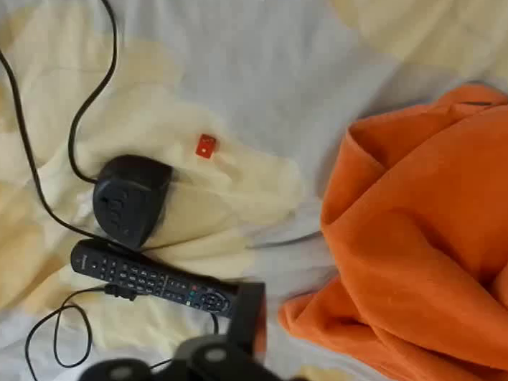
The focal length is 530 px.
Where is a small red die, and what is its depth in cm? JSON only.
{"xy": [205, 146], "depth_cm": 49.8}
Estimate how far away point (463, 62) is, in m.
0.44
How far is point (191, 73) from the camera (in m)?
0.47
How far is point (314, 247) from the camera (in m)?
0.56
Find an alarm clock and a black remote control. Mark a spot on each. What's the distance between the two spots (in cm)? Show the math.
Alarm clock: at (131, 199), depth ≈ 52.6 cm
Black remote control: at (153, 280), depth ≈ 59.6 cm
Offset across the image ≈ 8.5 cm
Depth offset = 59.6 - 52.6 = 7.0 cm
Total distance = √(offset across the image² + depth offset²) = √(8.5² + 7.0²) = 11.0 cm
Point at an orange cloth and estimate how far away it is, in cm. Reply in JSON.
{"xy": [452, 222], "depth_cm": 47.1}
